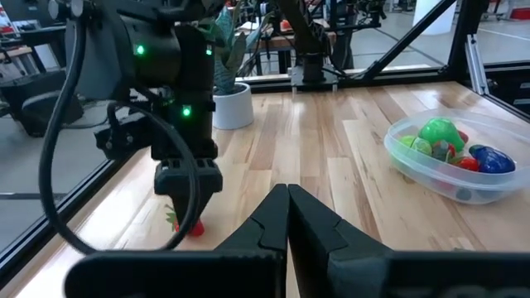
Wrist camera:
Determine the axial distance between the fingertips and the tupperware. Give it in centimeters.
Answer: 17.3 cm
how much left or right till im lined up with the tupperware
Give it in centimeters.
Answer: right 22.4 cm
